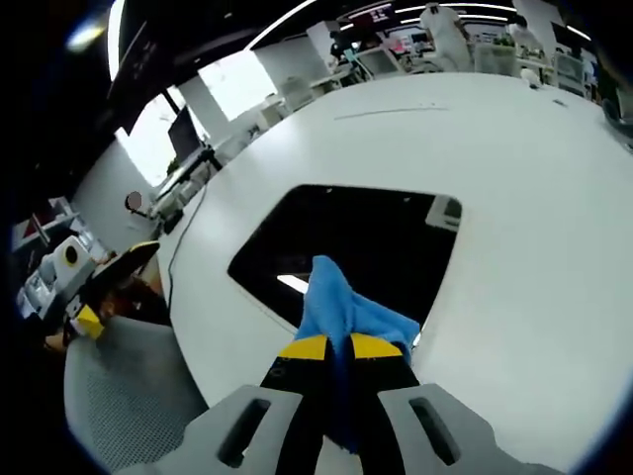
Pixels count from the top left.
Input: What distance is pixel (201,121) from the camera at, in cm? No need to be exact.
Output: 350
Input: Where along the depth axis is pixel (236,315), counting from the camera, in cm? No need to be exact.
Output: 19
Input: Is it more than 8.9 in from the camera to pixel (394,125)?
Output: yes
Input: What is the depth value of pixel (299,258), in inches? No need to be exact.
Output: 8
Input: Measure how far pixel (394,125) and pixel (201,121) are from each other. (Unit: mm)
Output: 5080
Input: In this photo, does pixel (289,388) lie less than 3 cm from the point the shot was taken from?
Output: no
